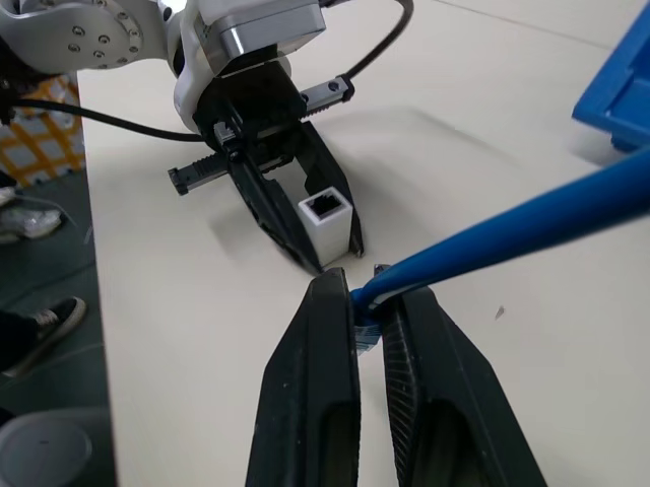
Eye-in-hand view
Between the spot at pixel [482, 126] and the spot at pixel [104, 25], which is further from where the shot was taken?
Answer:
the spot at pixel [482, 126]
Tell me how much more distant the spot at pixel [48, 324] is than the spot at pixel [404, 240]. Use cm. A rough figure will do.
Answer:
about 85 cm
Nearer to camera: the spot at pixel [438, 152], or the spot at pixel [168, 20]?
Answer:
the spot at pixel [168, 20]
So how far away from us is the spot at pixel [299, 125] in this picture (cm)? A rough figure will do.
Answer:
about 21 cm
